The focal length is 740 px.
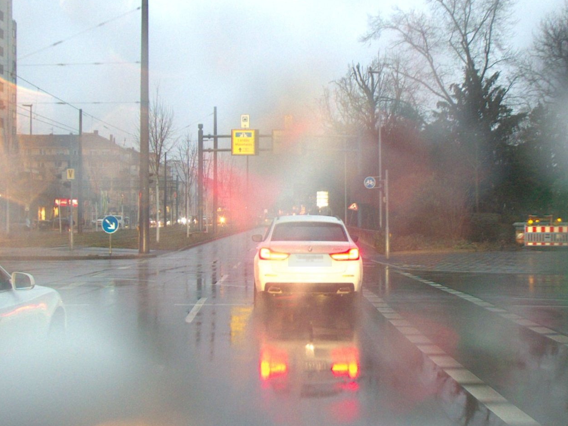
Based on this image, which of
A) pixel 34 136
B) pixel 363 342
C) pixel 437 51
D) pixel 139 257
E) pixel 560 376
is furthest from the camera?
pixel 437 51

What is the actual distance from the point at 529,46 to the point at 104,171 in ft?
122

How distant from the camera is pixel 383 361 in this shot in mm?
11129

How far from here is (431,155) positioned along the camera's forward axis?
40.8 meters

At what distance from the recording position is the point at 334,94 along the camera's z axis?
165 feet

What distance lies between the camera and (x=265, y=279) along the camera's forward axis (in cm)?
1148

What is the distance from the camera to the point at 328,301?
1133cm

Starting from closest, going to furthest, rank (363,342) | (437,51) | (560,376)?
(363,342)
(560,376)
(437,51)

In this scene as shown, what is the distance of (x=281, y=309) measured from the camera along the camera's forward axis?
36.8 ft

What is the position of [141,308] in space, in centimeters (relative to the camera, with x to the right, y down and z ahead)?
(-503, 322, 2618)

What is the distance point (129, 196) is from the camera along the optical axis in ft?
86.6

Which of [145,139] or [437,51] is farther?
[437,51]

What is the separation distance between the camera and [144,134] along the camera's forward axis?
98.6 feet

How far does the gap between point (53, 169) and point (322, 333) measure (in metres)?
21.5

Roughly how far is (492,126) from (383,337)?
118ft

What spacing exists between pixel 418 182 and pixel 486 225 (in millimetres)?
3820

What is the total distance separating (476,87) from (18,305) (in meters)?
43.0

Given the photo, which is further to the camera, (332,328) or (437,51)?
(437,51)

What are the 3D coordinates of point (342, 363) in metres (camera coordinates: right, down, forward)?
(0.89, 2.19, 11.27)

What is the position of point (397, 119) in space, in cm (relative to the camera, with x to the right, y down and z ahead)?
(650, -509, 4199)

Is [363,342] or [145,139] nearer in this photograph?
[363,342]

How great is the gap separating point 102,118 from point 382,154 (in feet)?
61.1

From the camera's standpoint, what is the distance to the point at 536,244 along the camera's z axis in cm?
3543
